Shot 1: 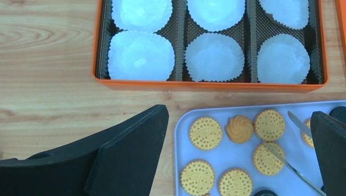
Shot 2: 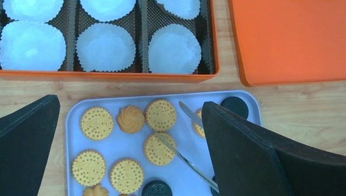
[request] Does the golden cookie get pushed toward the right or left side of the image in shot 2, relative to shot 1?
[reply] left
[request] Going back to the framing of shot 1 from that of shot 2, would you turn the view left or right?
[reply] left
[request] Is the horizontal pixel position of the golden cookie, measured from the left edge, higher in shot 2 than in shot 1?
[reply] no
